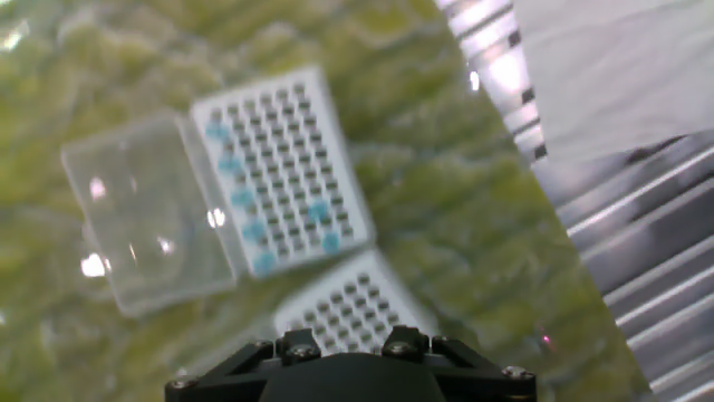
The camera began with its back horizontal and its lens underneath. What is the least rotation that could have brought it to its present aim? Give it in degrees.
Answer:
Approximately 7°.
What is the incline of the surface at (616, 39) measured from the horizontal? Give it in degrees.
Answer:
Approximately 0°.
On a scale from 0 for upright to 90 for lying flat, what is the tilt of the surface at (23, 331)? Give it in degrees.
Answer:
Approximately 90°.
